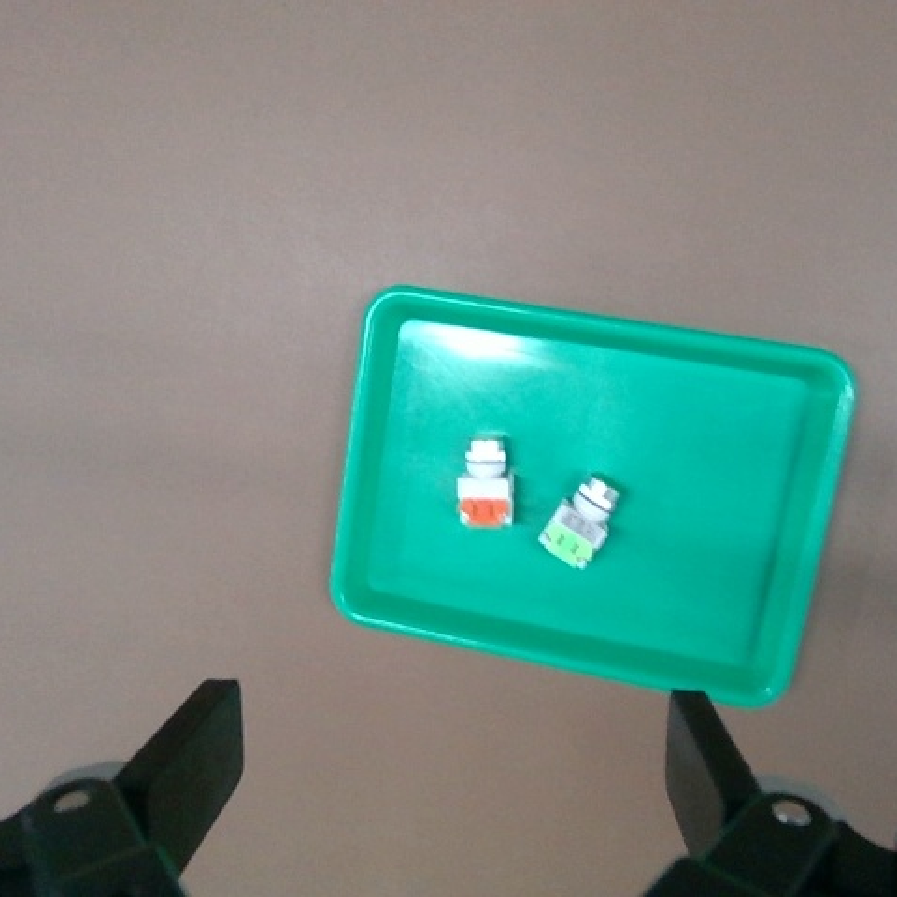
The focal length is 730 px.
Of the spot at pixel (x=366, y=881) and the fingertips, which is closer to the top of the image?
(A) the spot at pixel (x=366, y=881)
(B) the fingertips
(B) the fingertips
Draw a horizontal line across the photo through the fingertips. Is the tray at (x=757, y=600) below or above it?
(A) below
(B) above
(B) above
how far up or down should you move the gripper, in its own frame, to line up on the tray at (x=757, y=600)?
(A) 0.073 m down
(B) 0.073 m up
(A) 0.073 m down
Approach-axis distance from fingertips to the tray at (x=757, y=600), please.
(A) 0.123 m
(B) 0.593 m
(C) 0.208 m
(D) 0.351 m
(D) 0.351 m
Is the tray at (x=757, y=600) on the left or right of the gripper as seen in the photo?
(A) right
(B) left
(A) right
